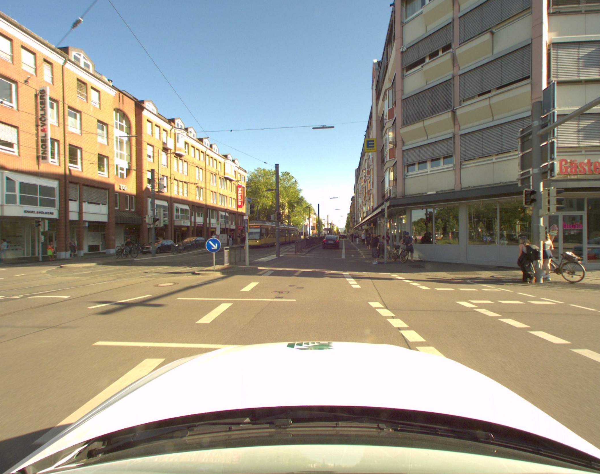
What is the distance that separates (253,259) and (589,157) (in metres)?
17.0

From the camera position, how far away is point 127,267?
46.7ft

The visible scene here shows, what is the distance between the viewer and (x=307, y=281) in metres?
9.52

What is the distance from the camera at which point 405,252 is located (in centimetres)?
1594

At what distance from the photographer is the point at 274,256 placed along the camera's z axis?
1940cm

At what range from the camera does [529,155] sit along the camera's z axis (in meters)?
10.4

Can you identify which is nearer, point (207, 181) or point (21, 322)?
point (21, 322)

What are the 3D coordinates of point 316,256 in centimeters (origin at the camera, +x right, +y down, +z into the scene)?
(126, 139, 2042)

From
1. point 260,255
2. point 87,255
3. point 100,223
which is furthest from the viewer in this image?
point 100,223

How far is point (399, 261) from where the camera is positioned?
15912mm

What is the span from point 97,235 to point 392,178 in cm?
3125

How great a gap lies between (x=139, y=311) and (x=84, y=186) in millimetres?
27075

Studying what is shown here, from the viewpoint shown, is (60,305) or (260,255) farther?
(260,255)

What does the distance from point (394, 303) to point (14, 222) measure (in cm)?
3316

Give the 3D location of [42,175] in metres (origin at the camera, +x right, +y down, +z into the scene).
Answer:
(-20.41, -4.79, 22.58)

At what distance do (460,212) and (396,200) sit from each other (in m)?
3.42

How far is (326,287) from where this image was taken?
332 inches

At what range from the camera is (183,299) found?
7051 mm

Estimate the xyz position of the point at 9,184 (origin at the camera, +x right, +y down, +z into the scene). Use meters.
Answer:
(-20.56, -3.66, 20.16)

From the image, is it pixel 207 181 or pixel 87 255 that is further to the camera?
pixel 207 181

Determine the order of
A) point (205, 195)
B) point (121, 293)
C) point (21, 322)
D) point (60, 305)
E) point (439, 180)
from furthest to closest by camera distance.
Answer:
point (205, 195) → point (439, 180) → point (121, 293) → point (60, 305) → point (21, 322)

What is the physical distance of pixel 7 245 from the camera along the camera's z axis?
2245 cm

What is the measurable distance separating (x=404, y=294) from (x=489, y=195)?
8.95 meters
